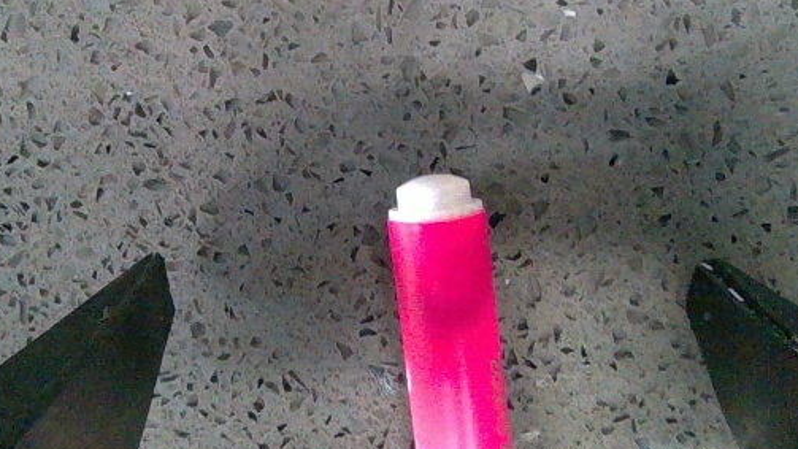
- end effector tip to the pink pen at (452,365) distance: 1.5 cm.
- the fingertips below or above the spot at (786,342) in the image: Above.
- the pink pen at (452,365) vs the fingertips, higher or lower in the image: Lower.
